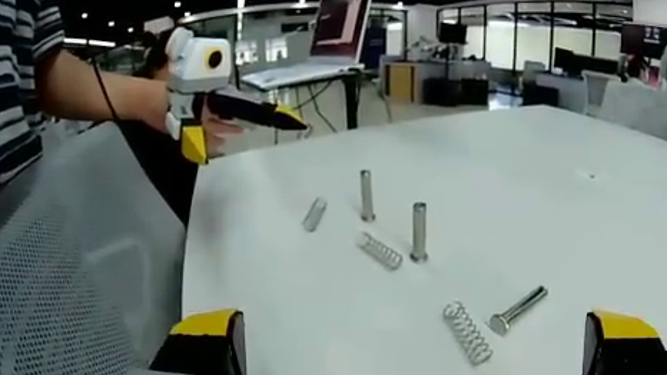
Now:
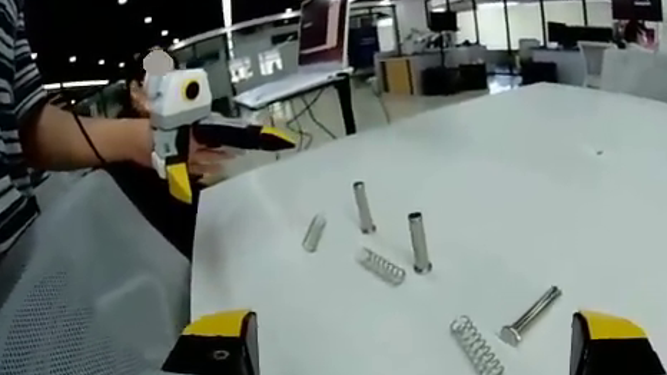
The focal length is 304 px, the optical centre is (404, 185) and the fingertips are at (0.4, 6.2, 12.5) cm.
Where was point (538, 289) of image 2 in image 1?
[527, 287]
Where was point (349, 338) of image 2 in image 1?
[345, 314]
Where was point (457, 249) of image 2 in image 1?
[452, 245]
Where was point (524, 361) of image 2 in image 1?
[511, 349]
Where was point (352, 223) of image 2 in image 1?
[353, 210]
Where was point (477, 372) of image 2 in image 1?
[466, 356]
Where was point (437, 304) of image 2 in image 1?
[431, 291]
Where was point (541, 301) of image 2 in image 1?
[529, 297]
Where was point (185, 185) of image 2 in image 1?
[200, 146]
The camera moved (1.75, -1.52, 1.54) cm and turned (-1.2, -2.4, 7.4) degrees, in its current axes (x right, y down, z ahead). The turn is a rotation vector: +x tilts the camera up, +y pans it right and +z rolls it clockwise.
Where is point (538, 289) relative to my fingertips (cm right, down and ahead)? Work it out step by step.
Match in image 1: (527, 287)
Lens distortion: too large to triangulate
Depth by eye ≈ 21.7 cm
Right of the camera ≈ 10.8 cm
Down from the camera ≈ 8.4 cm
From the fingertips = (right, down, depth) − fingertips = (10.8, 8.4, 21.7) − (0.4, 6.2, 12.5) = (10.4, 2.2, 9.2) cm
Between the fingers? no
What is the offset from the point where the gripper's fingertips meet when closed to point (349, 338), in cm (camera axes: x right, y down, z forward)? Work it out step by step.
Match in image 1: (345, 314)
Lens distortion: too large to triangulate
Depth by eye ≈ 20.4 cm
Right of the camera ≈ -4.1 cm
Down from the camera ≈ 11.5 cm
From the fingertips = (right, down, depth) − fingertips = (-4.1, 11.5, 20.4) − (0.4, 6.2, 12.5) = (-4.5, 5.3, 7.9) cm
Between the fingers? no
